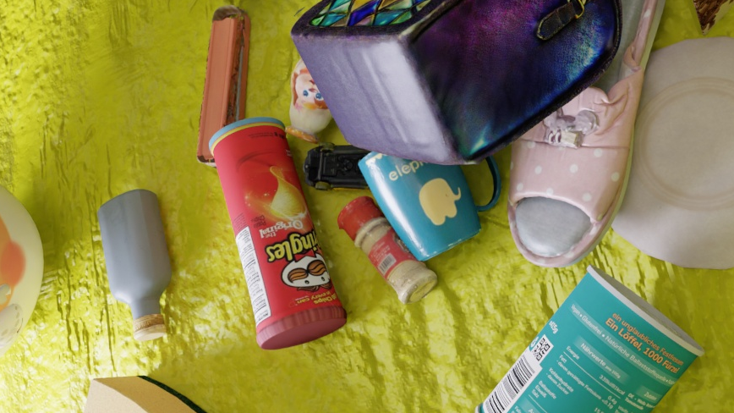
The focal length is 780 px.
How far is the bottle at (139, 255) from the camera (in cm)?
86.4
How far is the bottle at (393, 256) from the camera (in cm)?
72.1
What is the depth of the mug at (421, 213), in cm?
69.0
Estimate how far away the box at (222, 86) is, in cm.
85.6
